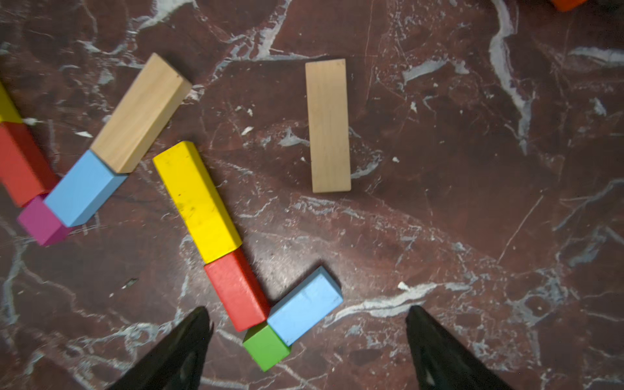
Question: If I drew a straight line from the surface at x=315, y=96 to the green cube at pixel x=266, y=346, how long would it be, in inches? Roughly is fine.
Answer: Approx. 8 inches.

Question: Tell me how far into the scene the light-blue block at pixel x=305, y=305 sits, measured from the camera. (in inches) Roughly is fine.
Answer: Approx. 7 inches.

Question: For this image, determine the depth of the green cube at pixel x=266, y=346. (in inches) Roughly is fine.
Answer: Approx. 7 inches.

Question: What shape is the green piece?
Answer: The green piece is a cube.

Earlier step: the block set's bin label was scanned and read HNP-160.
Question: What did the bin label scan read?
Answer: HNP-160

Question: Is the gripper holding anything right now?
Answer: No, nothing held

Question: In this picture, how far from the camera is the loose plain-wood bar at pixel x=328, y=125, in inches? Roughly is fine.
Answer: Approx. 7 inches.

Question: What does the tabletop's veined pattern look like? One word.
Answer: Marble

